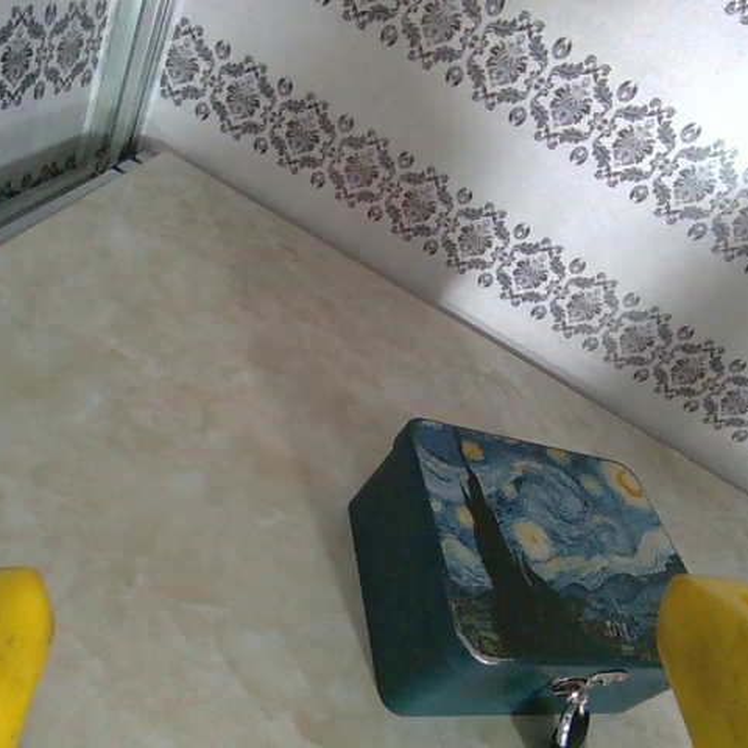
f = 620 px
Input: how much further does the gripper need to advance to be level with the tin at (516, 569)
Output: Around 0.149 m to go.
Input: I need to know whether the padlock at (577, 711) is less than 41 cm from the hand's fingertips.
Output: yes
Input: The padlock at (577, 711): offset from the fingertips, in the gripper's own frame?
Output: It's 0.108 m right, 0.200 m down and 0.124 m forward.
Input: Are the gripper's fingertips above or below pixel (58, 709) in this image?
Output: In the image, the gripper's fingertips are above pixel (58, 709).
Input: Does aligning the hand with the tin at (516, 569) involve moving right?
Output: yes
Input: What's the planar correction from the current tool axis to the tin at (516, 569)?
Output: To center the tin at (516, 569) on the tool axis, the gripper moves 0.076 m right and 0.134 m down.
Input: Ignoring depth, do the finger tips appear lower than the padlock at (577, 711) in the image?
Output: No.
